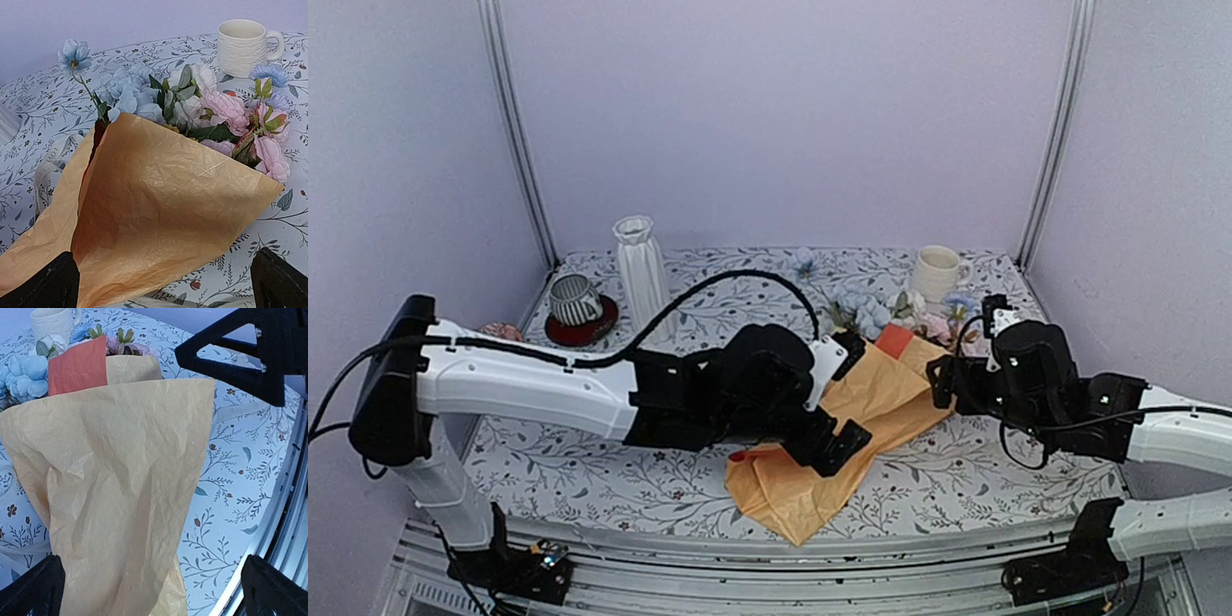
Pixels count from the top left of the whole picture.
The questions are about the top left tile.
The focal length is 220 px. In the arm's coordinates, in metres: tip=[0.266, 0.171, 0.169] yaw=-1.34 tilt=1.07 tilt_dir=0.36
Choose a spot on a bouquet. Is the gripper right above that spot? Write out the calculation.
Bouquet: pixel (168, 211)
Spot straight below the gripper: (198, 276)
Error right in the image ≈ -0.022 m
Error up in the image ≈ 0.067 m
Image right, in the arm's axes = (cos(yaw), sin(yaw)) = (cos(-1.34), sin(-1.34)) = (0.229, -0.973)
Image up, in the arm's axes = (-sin(yaw), cos(yaw)) = (0.973, 0.229)
Move = error right × image right + error up × image up = -0.022 × (0.229, -0.973) + 0.067 × (0.973, 0.229) = (0.060, 0.037) m
Target = tip + move = (0.266, 0.171) + (0.060, 0.037) = (0.326, 0.208) m
Length of the move = √(0.060² + 0.037²) = 0.070 m
Lined up (within 0.02 m)? 0.070 ≥ 0.02, so no
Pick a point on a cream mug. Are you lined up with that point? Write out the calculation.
Cream mug: pixel (242, 45)
Spot straight below the gripper: (198, 276)
Error right in the image ≈ 0.122 m
Error up in the image ≈ 0.318 m
Image right, in the arm's axes = (cos(yaw), sin(yaw)) = (cos(-1.34), sin(-1.34)) = (0.229, -0.973)
Image up, in the arm's axes = (-sin(yaw), cos(yaw)) = (0.973, 0.229)
Move = error right × image right + error up × image up = 0.122 × (0.229, -0.973) + 0.318 × (0.973, 0.229) = (0.337, -0.046) m
Target = tip + move = (0.266, 0.171) + (0.337, -0.046) = (0.603, 0.125) m
Length of the move = √(0.337² + (-0.046)²) = 0.340 m
Lined up (within 0.02 m)? 0.340 ≥ 0.02, so no
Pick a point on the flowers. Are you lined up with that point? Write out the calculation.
Flowers: pixel (222, 106)
Spot straight below the gripper: (198, 276)
Error right in the image ≈ 0.054 m
Error up in the image ≈ 0.178 m
Image right, in the arm's axes = (cos(yaw), sin(yaw)) = (cos(-1.34), sin(-1.34)) = (0.229, -0.973)
Image up, in the arm's axes = (-sin(yaw), cos(yaw)) = (0.973, 0.229)
Move = error right × image right + error up × image up = 0.054 × (0.229, -0.973) + 0.178 × (0.973, 0.229) = (0.186, -0.012) m
Target = tip + move = (0.266, 0.171) + (0.186, -0.012) = (0.452, 0.159) m
Length of the move = √(0.186² + (-0.012)²) = 0.186 m
Lined up (within 0.02 m)? 0.186 ≥ 0.02, so no
